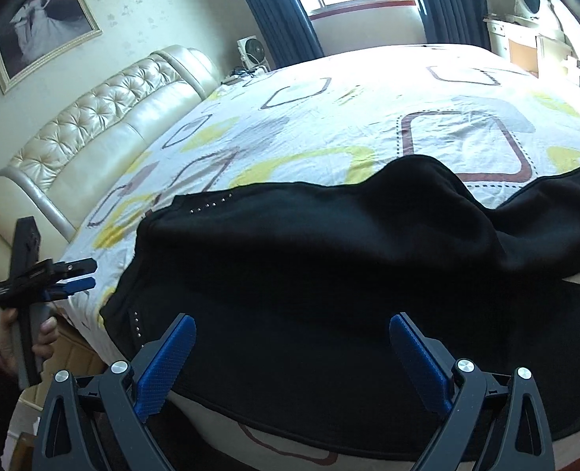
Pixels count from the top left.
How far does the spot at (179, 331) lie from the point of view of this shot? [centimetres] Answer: approx. 9.2 centimetres
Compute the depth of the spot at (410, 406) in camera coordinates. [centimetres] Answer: approx. 12.1 centimetres
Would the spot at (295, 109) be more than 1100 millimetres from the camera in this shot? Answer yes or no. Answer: no
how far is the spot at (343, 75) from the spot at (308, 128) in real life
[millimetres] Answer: approx. 441 millimetres
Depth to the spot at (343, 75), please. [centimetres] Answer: approx. 71.1 centimetres
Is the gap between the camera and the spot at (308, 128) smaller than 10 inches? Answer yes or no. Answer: no
